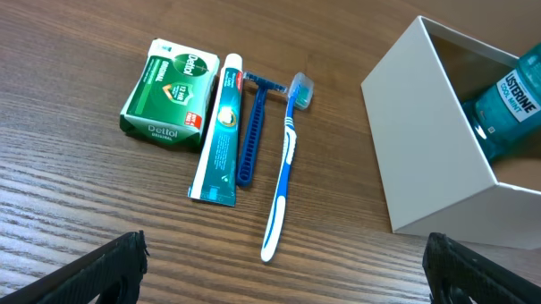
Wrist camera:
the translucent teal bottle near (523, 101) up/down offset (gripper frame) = 2 centimetres down
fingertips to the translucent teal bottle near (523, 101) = 33 centimetres
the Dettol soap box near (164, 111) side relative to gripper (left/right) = Left
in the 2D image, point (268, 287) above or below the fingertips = Below
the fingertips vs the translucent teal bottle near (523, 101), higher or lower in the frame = Lower
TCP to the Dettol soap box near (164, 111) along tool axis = 12 centimetres
